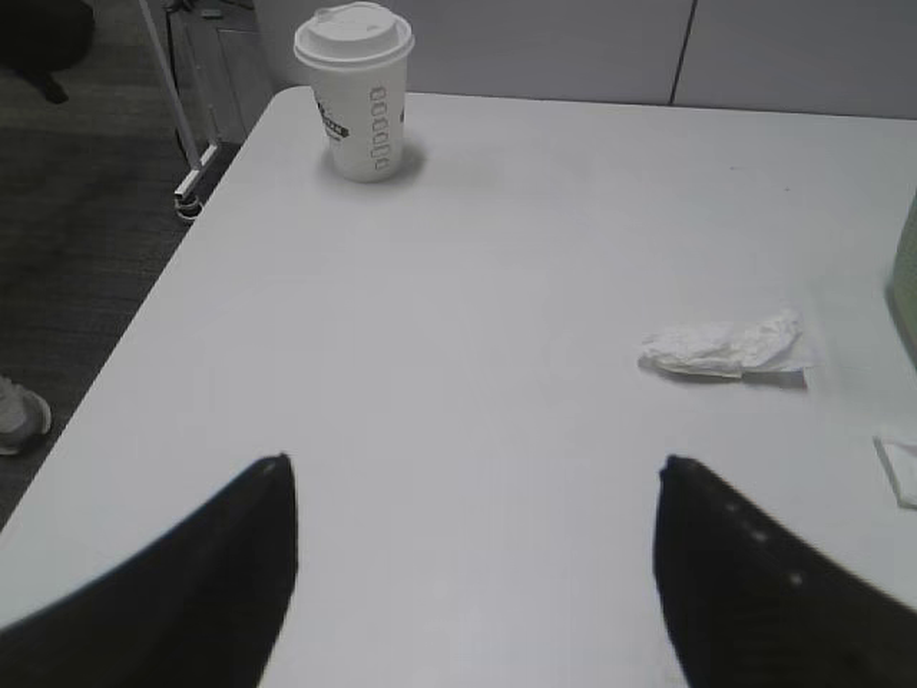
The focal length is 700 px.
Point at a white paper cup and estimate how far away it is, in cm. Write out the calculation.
Pixel: (354, 46)
Edges: (318, 106), (405, 74)
Apparent size = √((405 − 318)² + (106 − 74)²) = 93 px
Physical size ≈ 7.4 cm
Distance = focal length × physical size / apparent size = 700 × 7.4 / 93 = 55.7 cm
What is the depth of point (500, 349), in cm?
46.8
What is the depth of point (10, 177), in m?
1.884
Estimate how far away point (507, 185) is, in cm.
59.7
